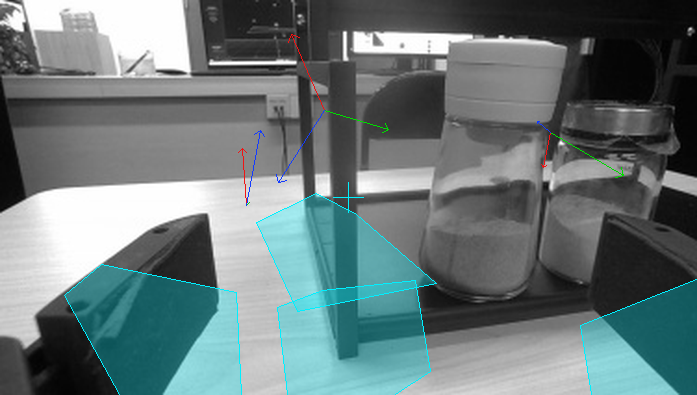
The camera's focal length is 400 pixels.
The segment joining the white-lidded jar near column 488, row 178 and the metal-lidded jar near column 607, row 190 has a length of 0.092 meters.
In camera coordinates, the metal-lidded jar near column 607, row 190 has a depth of 0.252 meters.
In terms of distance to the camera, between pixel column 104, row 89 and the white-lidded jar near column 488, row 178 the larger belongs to pixel column 104, row 89.
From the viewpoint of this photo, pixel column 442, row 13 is 0.333 meters away.
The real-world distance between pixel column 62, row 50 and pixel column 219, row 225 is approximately 3.807 meters.
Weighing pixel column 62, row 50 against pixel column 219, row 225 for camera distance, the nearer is pixel column 219, row 225.
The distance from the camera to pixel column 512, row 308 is 0.236 meters.
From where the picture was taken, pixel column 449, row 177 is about 0.238 meters away.
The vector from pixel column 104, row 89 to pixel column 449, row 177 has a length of 1.463 meters.
